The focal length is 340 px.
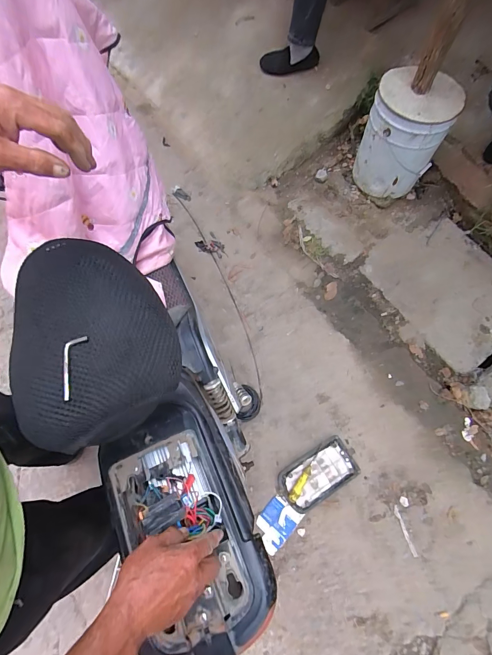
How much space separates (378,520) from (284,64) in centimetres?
200.2

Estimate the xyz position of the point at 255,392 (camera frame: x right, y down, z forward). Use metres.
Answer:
(0.035, 0.236, 1.226)

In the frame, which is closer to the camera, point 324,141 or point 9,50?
point 9,50

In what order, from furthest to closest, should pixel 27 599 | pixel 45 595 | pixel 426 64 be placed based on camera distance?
pixel 426 64 > pixel 45 595 > pixel 27 599

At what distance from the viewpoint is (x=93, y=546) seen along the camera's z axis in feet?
2.012

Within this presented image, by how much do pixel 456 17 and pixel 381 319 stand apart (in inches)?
38.81

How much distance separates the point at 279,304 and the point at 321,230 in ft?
1.321

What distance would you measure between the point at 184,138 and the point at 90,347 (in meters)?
1.529

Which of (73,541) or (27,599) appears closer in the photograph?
(27,599)

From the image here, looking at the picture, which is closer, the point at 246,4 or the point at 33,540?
the point at 33,540

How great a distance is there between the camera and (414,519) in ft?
3.689

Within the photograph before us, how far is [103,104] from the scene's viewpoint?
0.676m

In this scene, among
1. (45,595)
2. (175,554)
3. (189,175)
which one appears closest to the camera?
(175,554)

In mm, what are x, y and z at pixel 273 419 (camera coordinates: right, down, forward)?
(98, 322, 1188)

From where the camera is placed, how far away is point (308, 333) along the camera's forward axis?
51.80 inches

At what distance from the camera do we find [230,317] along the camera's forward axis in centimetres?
134.0

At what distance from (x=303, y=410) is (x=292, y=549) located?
43.7 centimetres

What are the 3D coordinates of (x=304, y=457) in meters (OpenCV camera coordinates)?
(0.199, 0.441, 1.144)

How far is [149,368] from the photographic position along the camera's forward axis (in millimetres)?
415

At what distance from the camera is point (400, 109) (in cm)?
120.7

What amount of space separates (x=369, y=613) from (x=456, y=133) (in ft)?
6.418

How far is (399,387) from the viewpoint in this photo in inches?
49.89

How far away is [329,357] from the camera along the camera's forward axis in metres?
1.299
